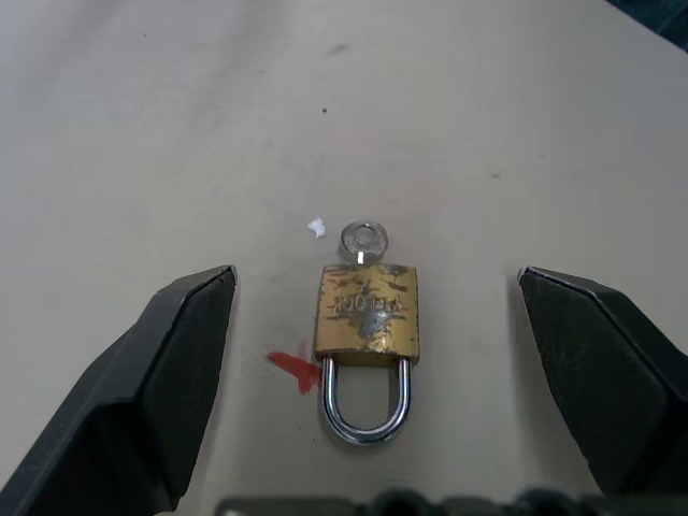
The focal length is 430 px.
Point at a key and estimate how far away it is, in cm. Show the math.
Pixel: (364, 239)
Endpoints: (341, 241), (387, 241)
Apparent size = 387 - 341 = 46 px
Physical size ≈ 1.3 cm
Distance from the camera = focal length × physical size / apparent size = 430 × 1.3 / 46 = 12.2 cm
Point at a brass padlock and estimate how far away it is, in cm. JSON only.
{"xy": [367, 314], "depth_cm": 9.6}
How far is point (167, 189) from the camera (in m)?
0.13
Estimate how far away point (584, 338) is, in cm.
7.6
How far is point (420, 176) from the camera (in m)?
0.13
